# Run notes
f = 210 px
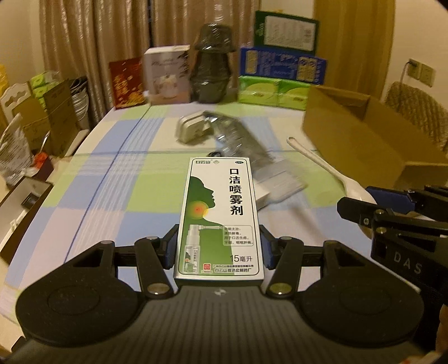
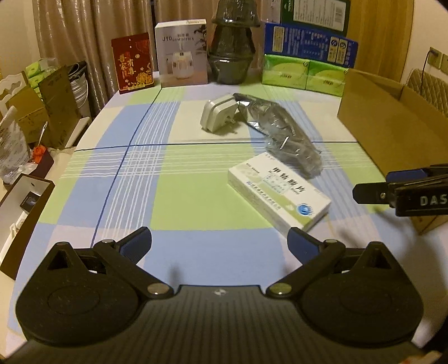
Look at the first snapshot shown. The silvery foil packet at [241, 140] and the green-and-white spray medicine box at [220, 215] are 243 millimeters apart.
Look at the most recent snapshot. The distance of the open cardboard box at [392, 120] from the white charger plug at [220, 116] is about 293 millimeters.
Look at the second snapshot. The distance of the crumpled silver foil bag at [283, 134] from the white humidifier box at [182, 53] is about 361 millimeters.
